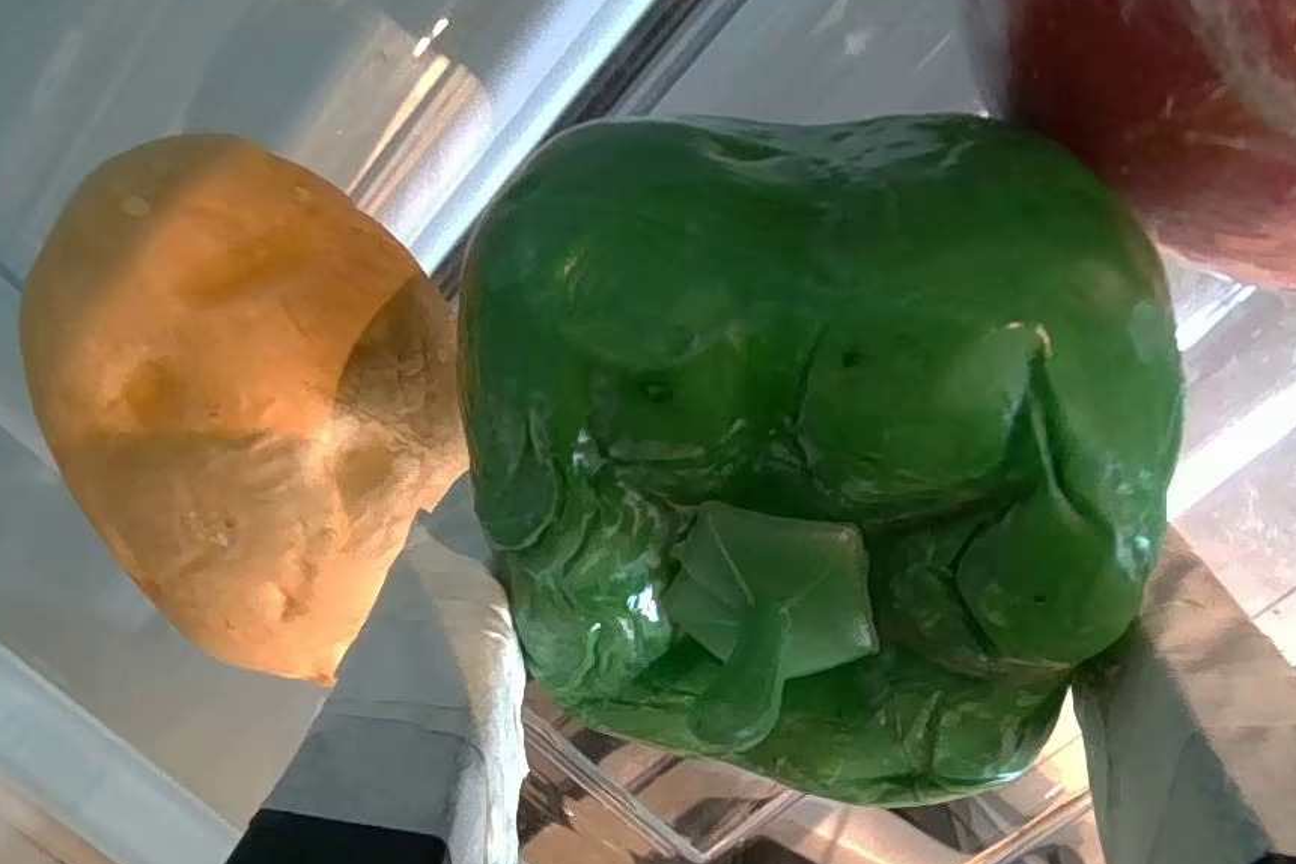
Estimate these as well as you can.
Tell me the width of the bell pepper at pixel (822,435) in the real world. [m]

approximately 0.064m

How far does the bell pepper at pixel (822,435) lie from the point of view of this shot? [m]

approximately 0.082m

